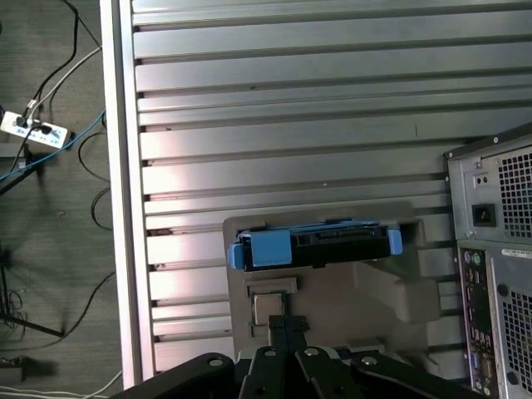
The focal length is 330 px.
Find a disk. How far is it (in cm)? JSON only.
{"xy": [312, 246], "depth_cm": 22.3}
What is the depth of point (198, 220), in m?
0.378
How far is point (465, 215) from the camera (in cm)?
36.8
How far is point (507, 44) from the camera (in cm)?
39.6
